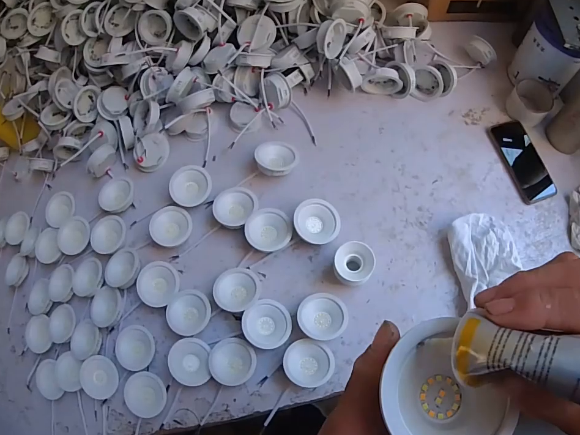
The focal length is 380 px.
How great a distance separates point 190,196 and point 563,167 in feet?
2.252

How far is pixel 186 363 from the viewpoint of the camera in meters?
0.541

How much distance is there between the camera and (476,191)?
58.7 centimetres

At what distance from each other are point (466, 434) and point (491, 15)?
0.883 meters

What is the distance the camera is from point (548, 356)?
0.093 m

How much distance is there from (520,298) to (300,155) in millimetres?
549

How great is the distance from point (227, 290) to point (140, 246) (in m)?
0.202

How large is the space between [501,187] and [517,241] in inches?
3.96

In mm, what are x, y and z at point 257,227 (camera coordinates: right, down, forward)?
(-51, 14, 583)

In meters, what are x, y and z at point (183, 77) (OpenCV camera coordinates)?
(-0.197, -0.246, 0.615)

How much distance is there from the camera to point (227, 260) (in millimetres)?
602

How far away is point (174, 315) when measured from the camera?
1.805 ft

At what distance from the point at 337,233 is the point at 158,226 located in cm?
29.8

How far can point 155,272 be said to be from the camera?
599mm

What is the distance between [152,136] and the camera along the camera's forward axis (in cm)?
64.5

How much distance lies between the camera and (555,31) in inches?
18.61

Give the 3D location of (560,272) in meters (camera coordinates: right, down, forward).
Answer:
(0.108, 0.020, 0.121)

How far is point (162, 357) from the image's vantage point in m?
0.568
